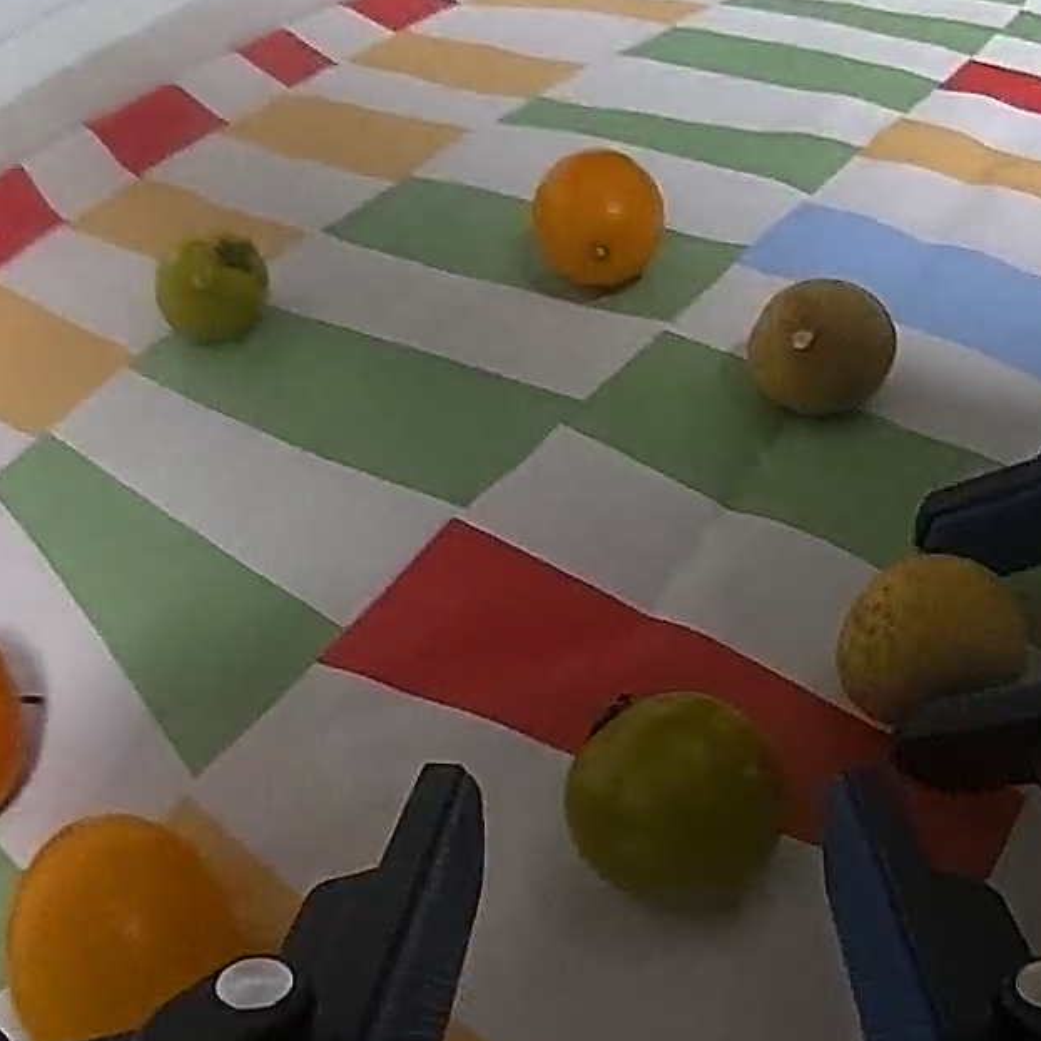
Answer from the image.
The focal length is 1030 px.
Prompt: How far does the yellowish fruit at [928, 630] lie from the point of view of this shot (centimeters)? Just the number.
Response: 13.8

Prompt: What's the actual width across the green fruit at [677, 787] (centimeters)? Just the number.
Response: 2.8

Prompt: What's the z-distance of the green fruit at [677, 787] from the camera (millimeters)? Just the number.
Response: 123

